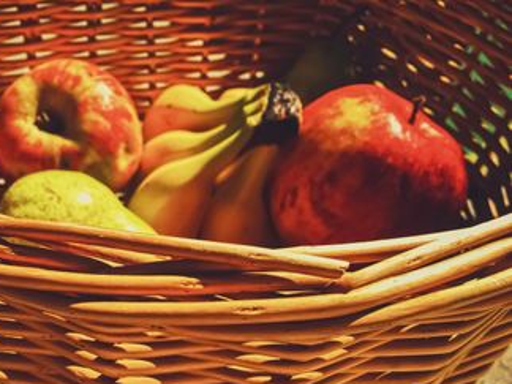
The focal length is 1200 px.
Width across the yellow banana located at [185, 187], please. Report lengths in m. A rough figure will do.

approx. 0.03 m

